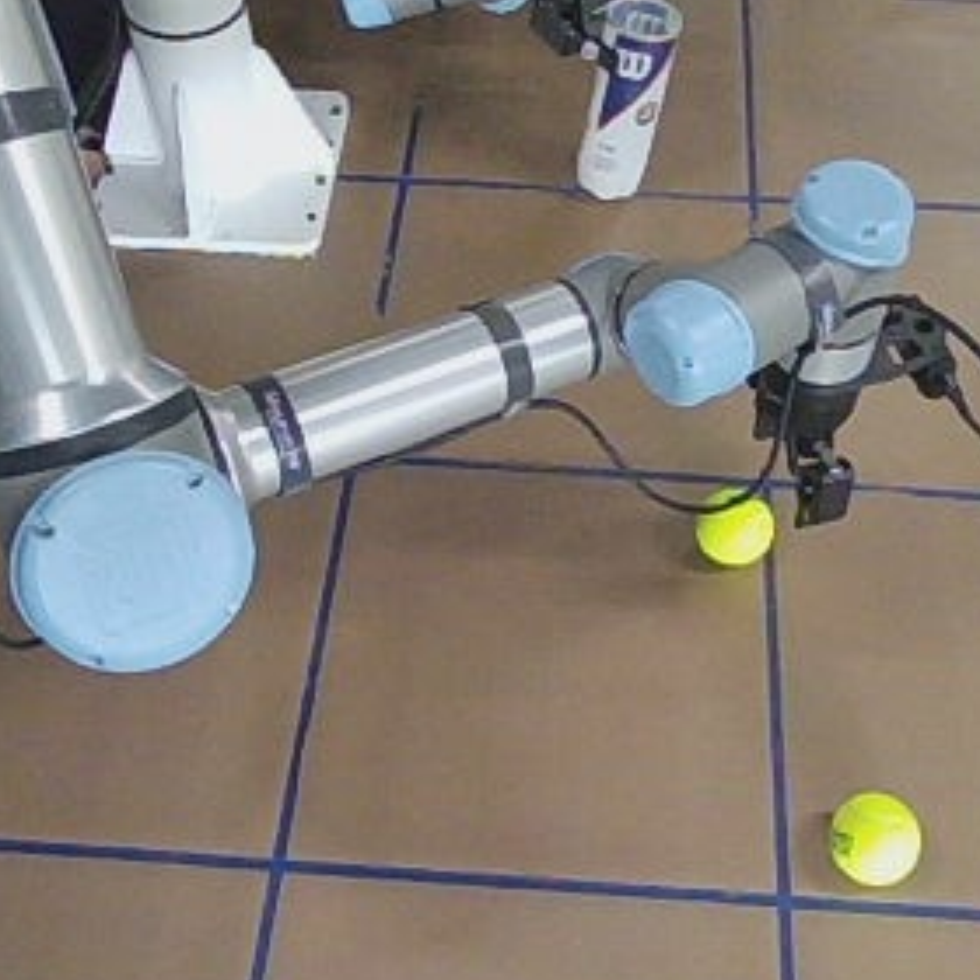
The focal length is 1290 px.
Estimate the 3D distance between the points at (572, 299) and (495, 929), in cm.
48.2
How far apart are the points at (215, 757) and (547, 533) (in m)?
0.36
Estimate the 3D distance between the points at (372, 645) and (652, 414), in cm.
37.2
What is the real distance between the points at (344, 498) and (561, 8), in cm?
55.5
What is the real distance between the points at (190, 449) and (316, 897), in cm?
48.7
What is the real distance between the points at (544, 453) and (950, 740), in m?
0.45
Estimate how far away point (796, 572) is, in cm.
118.0
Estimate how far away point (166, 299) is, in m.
1.37
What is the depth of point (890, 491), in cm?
123.0
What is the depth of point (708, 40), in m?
1.63
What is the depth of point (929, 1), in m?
1.68
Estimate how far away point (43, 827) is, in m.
1.04
